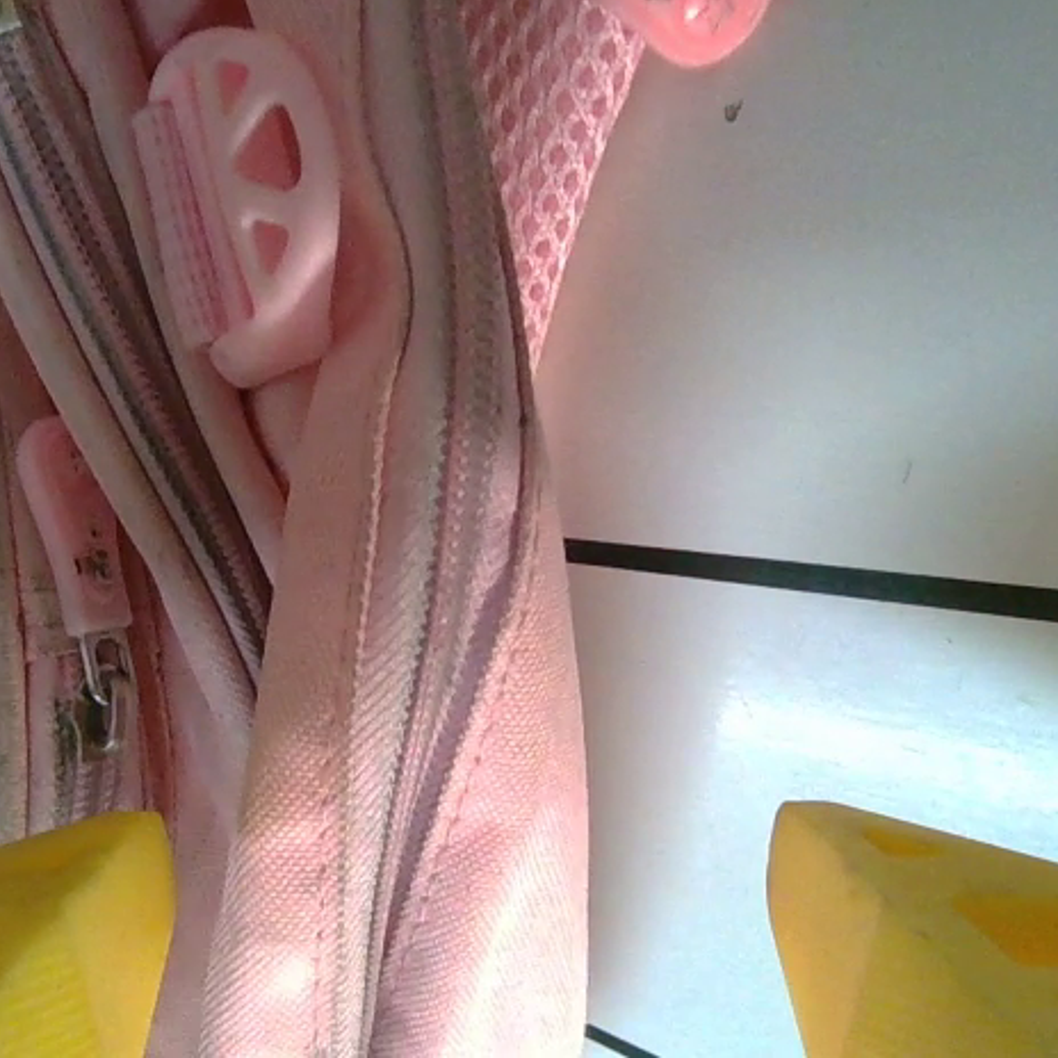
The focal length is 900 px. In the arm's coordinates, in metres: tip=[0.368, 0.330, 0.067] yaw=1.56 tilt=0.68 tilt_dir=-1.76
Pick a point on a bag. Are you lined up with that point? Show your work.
Bag: pixel (49, 578)
Where the gripper would land if it went straight down: (466, 852)
Error right in the image ~ -0.058 m
Error up in the image ~ 0.019 m
Image right, in the arm's axes = (cos(yaw), sin(yaw)) = (cos(1.56), sin(1.56)) = (0.011, 1.000)
Image up, in the arm's axes = (-sin(yaw), cos(yaw)) = (-1.000, 0.011)
Move = error right * image right + error up * image up = -0.058 * (0.011, 1.000) + 0.019 * (-1.000, 0.011) = (-0.020, -0.058) m
Goal = tip + move = (0.368, 0.330) + (-0.020, -0.058) = (0.348, 0.272) m
Length of the move = sqrt((-0.020)**2 + (-0.058)**2) = 0.061 m
Lined up (within 0.02 m)? 0.061 >= 0.02, so no
